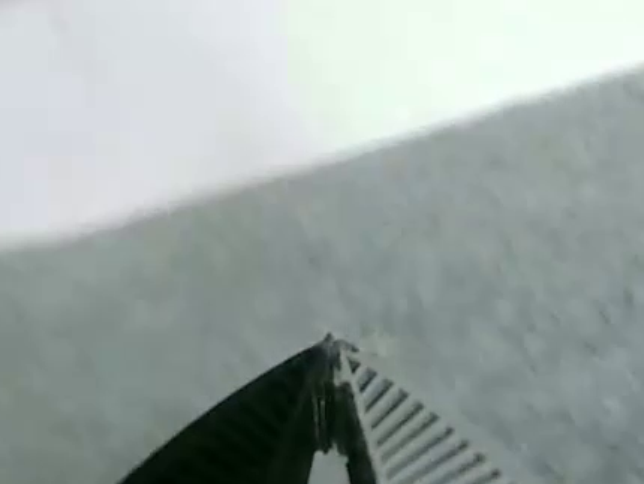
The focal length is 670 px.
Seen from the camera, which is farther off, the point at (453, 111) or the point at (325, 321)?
The point at (453, 111).
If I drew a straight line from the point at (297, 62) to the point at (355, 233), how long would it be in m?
0.129 m.
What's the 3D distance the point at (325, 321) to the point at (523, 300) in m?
0.122 m.
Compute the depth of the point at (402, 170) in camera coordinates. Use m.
0.494 m.
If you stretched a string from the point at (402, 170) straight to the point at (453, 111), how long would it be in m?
0.063 m.
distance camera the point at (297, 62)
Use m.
0.482 m.
